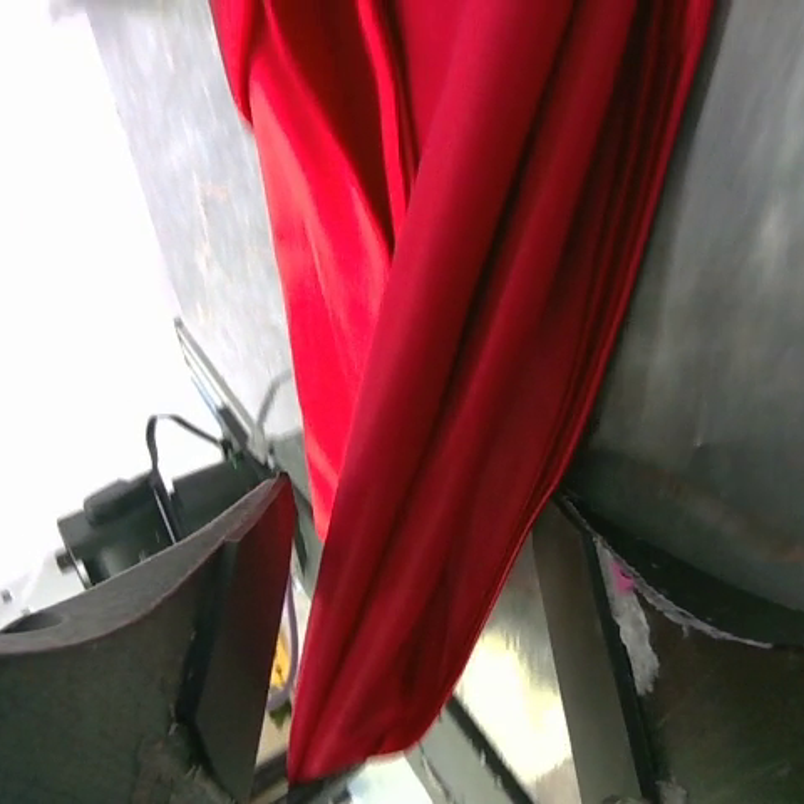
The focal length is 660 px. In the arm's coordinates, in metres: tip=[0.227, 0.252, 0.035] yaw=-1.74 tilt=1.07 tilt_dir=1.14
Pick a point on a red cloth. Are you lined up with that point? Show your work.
Red cloth: at (464, 151)
Where the gripper would land if lowered vertically: (414, 495)
Gap right in the image ≈ 0.014 m
Gap up in the image ≈ 0.078 m
Image right, in the arm's axes = (cos(yaw), sin(yaw)) = (cos(-1.74), sin(-1.74)) = (-0.168, -0.986)
Image up, in the arm's axes = (-sin(yaw), cos(yaw)) = (0.986, -0.168)
Move = gap right · image right + gap up · image up = 0.014 · (-0.168, -0.986) + 0.078 · (0.986, -0.168) = (0.075, -0.027) m
New position = tip + move = (0.227, 0.252) + (0.075, -0.027) = (0.302, 0.225) m
Length of the move = √(0.075² + (-0.027)²) = 0.080 m
Lined up (within 0.02 m)? 0.080 ≥ 0.02, so no
